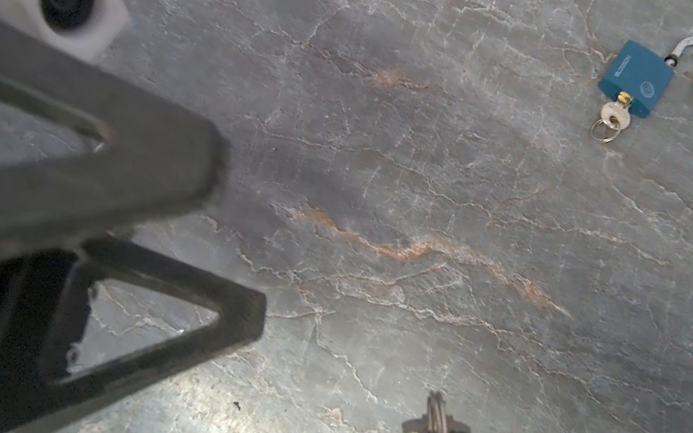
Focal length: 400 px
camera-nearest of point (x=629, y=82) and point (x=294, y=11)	Point (x=629, y=82).
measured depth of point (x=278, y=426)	23.5 cm.
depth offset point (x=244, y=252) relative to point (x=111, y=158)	18.6 cm.
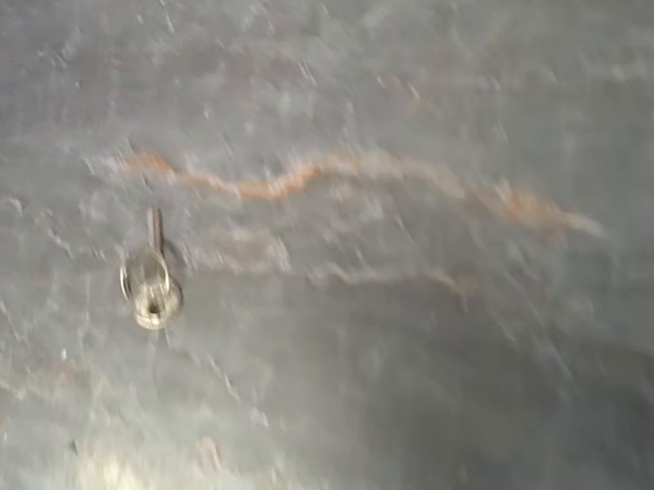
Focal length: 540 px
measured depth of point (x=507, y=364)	17.9 cm.
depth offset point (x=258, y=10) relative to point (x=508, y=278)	3.4 cm.
